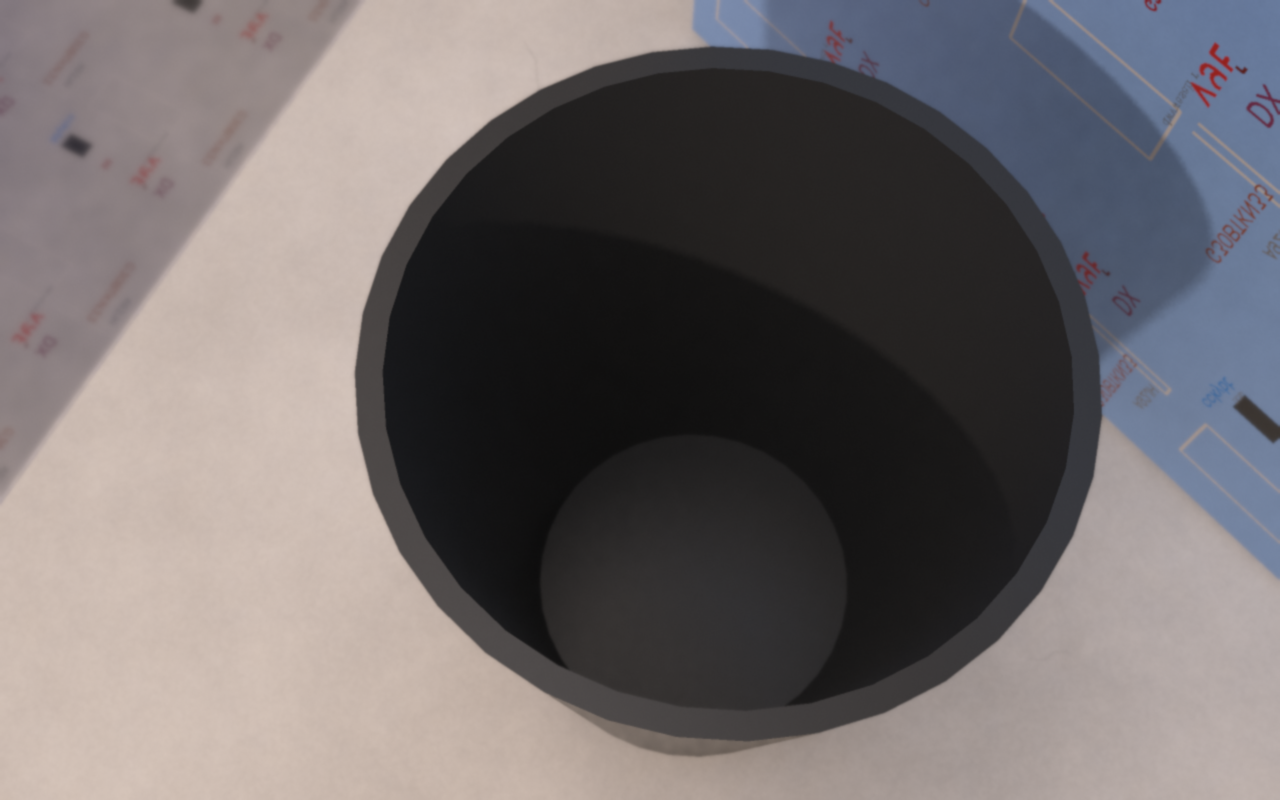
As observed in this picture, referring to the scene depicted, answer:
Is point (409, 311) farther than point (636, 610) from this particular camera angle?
No

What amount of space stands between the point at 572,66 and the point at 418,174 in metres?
0.04

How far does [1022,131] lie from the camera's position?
0.757 feet

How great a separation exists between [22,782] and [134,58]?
1.23 m

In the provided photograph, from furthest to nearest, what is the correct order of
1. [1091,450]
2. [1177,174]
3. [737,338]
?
[737,338]
[1177,174]
[1091,450]

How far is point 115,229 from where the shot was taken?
1.31 m

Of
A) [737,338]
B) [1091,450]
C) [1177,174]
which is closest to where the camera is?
[1091,450]

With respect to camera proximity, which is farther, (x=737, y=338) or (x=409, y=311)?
(x=737, y=338)

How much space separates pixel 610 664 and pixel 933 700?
53mm

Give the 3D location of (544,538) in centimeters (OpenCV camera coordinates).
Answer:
(-1.6, 2.3, 25.4)

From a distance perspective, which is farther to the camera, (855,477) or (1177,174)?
(855,477)

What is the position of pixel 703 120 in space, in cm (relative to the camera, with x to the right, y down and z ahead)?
(0.8, -3.4, 18.9)

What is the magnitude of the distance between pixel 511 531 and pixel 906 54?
9.6 cm

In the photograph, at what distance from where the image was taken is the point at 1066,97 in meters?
0.22

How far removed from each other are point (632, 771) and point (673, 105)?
4.44 inches

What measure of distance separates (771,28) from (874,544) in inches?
3.69

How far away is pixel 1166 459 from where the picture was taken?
261mm

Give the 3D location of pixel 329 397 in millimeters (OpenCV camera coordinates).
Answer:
(-54, 0, 269)

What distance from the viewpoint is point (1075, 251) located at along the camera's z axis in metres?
0.24

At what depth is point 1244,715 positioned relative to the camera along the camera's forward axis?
0.25 meters

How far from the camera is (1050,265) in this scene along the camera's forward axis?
0.17m

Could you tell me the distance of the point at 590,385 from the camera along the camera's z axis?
0.24 m

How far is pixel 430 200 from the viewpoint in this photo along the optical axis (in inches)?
6.85
